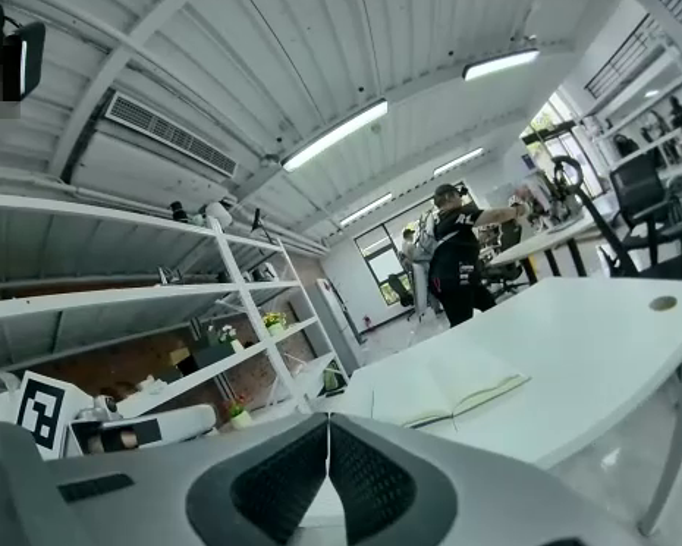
distance from camera to the spot at pixel (x=368, y=300) (feet) = 18.6
the notebook seen at (x=452, y=386) observed depth (feet) = 1.3
true distance the notebook seen at (x=452, y=386) to the spot at pixel (x=141, y=347) (feet) = 5.5
farther of the spot at pixel (x=371, y=107) and the spot at pixel (x=141, y=347) = spot at pixel (x=371, y=107)
real distance the spot at pixel (x=156, y=241) to the spot at pixel (x=371, y=107) (feet) = 6.9
